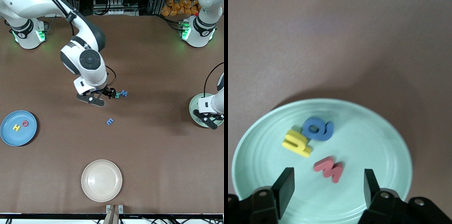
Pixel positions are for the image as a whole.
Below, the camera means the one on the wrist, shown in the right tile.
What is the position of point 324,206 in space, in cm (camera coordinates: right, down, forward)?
(-2.0, 12.6, 24.0)

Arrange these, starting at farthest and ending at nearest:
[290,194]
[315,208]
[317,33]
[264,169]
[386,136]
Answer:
[315,208], [264,169], [386,136], [317,33], [290,194]

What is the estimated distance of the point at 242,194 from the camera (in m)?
0.207

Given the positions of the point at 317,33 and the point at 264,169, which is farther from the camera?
the point at 264,169

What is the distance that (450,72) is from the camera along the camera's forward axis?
189 millimetres

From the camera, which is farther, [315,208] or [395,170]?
[315,208]

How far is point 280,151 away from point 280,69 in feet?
0.312

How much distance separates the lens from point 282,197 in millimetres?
125

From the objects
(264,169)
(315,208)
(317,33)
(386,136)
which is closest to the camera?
(317,33)

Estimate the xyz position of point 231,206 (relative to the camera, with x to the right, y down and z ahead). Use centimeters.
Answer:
(-6.2, 5.4, 10.2)

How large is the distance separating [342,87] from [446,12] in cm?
12.2

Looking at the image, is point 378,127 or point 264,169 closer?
point 378,127

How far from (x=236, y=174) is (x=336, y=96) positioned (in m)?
0.139

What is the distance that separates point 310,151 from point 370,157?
0.070 m

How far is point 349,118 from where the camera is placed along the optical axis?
0.643ft

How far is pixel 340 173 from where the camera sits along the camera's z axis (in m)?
0.217

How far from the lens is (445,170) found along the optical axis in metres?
0.231

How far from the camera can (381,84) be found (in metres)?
0.192

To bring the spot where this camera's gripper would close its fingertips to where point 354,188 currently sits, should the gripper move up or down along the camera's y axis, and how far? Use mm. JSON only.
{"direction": "down", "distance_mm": 35}

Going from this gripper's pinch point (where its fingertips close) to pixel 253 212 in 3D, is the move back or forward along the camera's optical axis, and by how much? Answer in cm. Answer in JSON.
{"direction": "back", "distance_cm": 6.7}

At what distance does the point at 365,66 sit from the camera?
18.5 centimetres

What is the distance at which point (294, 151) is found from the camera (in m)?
0.203

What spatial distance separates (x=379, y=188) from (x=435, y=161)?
0.139 m

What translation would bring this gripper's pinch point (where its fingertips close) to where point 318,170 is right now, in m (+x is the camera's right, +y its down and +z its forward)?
(-0.016, 0.005, 0.052)

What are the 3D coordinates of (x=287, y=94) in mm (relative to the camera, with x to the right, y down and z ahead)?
(-57, -19, 193)

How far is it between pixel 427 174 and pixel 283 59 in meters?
0.223

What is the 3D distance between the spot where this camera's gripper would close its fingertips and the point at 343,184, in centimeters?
7.2
